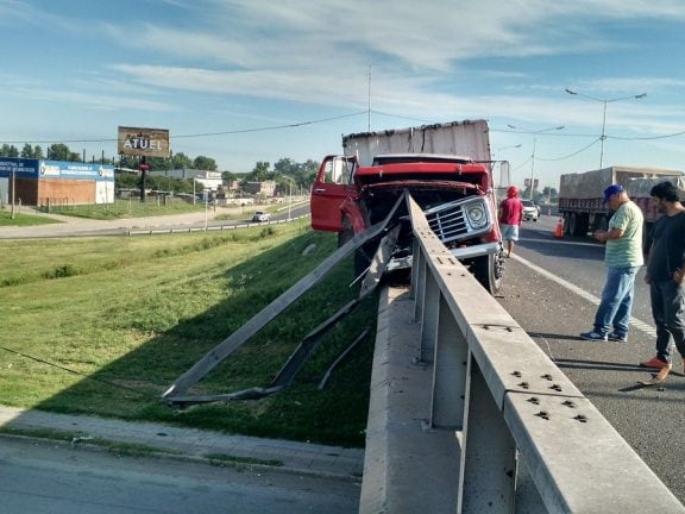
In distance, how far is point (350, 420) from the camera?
29.5 feet

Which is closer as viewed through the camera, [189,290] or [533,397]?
[533,397]

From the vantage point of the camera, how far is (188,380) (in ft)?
30.4

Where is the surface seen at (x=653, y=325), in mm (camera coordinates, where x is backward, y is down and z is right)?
(-9694, 877, 3988)

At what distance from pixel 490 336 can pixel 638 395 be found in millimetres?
3836

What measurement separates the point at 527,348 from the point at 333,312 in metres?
10.8

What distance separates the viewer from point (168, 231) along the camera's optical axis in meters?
61.4

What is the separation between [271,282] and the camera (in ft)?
63.2

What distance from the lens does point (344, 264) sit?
17479 millimetres

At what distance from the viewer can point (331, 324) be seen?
28.7 ft

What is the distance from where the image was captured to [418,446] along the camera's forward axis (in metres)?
4.39

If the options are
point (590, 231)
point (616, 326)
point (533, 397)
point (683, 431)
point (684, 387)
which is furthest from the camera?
point (590, 231)

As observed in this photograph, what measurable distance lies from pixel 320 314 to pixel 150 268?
20372 millimetres

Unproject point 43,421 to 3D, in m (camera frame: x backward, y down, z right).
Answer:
(-9.95, 2.10, -3.82)

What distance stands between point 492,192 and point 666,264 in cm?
528

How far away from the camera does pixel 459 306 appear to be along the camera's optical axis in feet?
11.5

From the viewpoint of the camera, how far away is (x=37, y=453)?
28.7 feet

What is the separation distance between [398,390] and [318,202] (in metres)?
8.43

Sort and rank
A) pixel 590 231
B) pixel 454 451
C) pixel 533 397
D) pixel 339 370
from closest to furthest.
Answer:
pixel 533 397, pixel 454 451, pixel 339 370, pixel 590 231

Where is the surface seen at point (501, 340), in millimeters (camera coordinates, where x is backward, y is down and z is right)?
(-2928, 322, 611)

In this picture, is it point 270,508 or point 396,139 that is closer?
point 270,508

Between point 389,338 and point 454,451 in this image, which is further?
point 389,338

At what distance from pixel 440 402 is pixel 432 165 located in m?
7.31
